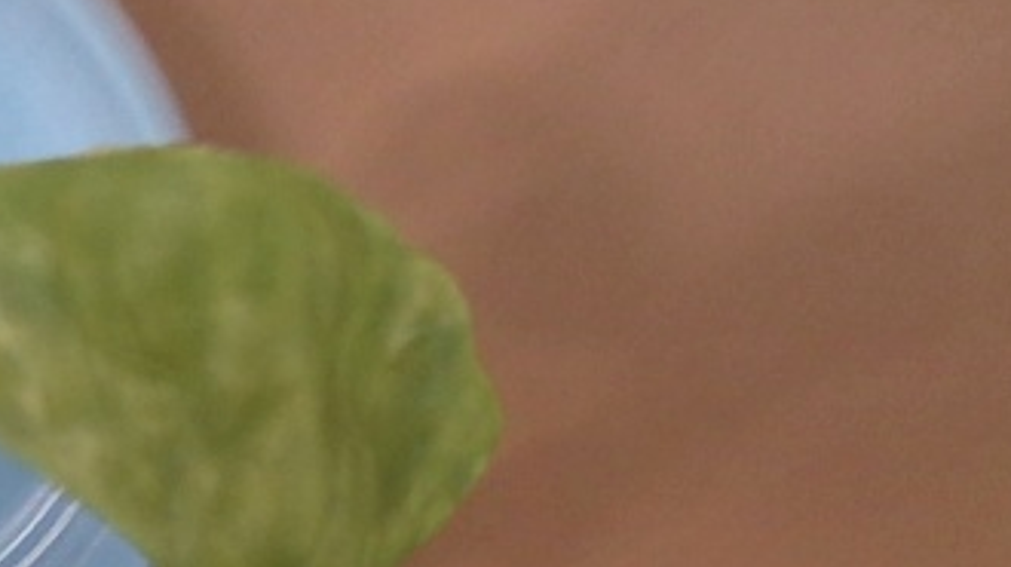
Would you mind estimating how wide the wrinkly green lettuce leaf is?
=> 6.2 cm.
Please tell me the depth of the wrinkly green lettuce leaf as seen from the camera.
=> 13.1 cm.
